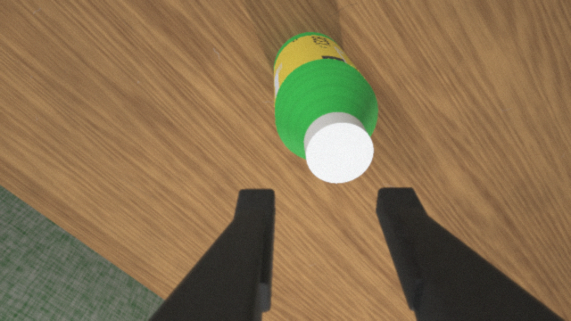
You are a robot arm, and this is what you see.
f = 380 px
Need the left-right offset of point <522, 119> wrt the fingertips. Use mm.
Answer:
right 192 millimetres
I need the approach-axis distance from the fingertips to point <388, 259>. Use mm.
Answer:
212 millimetres
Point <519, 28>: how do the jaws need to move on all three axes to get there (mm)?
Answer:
right 167 millimetres / up 14 millimetres / forward 216 millimetres
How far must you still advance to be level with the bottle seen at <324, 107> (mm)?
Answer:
81 millimetres
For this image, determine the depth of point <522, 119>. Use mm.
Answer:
327 millimetres
